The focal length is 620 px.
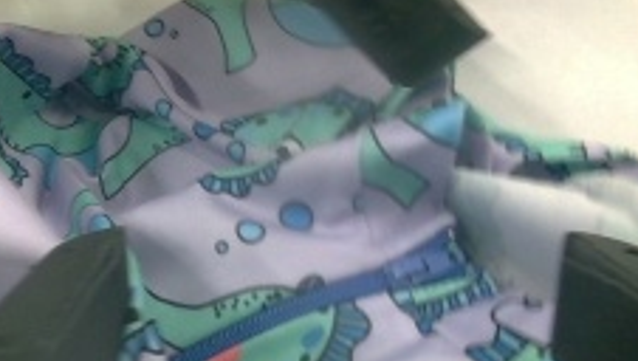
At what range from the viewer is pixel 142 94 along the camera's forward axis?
0.191 m

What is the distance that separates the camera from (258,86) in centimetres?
19.9

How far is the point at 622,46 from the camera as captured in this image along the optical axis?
0.207 metres

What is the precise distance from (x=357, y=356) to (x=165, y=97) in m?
0.105

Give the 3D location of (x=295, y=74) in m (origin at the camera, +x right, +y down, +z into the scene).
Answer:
(-0.008, -0.034, 0.200)

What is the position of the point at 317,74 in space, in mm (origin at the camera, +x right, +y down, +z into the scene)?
(-1, -34, 201)

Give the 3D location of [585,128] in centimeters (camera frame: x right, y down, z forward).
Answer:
(7.8, -1.5, 18.6)

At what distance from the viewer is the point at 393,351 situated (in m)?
0.132

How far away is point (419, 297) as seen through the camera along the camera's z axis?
5.67 inches

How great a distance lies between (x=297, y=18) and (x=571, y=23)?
3.71 inches

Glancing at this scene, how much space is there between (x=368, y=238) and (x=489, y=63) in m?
0.083

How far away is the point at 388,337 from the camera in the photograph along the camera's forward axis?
13.5 cm

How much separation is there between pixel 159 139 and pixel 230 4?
50mm

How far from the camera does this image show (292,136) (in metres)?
0.189

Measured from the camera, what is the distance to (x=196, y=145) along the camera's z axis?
0.187 meters

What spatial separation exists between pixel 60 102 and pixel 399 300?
0.400 ft

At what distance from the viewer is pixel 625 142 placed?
0.180 m
